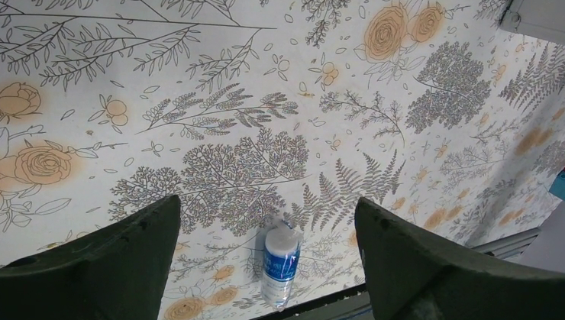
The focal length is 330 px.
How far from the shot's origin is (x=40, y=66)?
0.153 m

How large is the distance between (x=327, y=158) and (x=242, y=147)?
86 mm

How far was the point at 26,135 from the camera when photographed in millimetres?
166

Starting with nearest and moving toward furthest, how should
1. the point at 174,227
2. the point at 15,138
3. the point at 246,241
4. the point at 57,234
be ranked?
1. the point at 174,227
2. the point at 15,138
3. the point at 57,234
4. the point at 246,241

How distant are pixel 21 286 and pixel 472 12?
1.086 feet

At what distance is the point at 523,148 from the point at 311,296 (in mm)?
371

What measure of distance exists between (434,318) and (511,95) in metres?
0.395

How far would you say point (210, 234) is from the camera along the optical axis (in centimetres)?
27.4

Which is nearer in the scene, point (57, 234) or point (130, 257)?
point (130, 257)

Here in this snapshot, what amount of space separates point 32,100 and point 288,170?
0.180 meters

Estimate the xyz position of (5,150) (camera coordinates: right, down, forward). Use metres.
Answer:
(-0.146, -0.005, 0.165)

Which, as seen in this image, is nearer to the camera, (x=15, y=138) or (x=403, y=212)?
(x=15, y=138)

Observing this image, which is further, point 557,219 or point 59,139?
point 557,219

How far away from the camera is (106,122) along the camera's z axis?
182mm

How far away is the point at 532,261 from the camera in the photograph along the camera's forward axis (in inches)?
33.07

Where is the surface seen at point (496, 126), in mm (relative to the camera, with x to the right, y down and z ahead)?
(260, -41, 407)

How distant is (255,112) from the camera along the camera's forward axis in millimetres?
227

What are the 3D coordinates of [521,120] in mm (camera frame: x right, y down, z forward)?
(307, -51, 430)

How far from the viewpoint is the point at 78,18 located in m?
0.150

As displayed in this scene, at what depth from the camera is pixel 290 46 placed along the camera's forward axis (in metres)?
0.212

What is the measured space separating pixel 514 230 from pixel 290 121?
691 millimetres

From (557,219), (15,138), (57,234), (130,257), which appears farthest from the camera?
(557,219)

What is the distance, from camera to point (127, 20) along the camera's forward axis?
16.0cm
